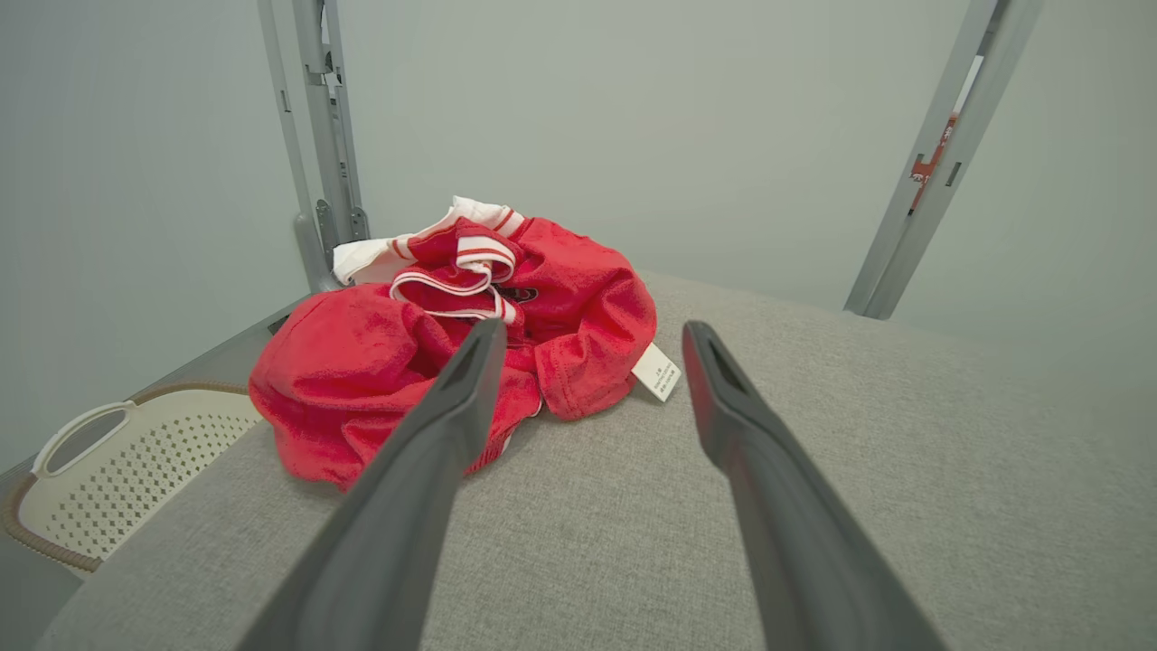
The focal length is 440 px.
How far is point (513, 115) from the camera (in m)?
0.752
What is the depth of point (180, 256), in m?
0.640
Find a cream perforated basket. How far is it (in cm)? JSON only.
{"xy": [98, 509], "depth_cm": 50.3}
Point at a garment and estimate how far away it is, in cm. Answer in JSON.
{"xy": [495, 265], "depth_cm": 29.2}
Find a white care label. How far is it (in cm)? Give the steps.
Position in the image: (656, 372)
Endpoints: (642, 357), (673, 388)
Size in the image = sqrt((673 - 642)^2 + (388 - 357)^2) = 44 px
Physical size: about 3.0 cm
Distance = focal length * physical size / size in the image = 440 * 3.0 / 44 = 30.0 cm
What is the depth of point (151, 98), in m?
0.551
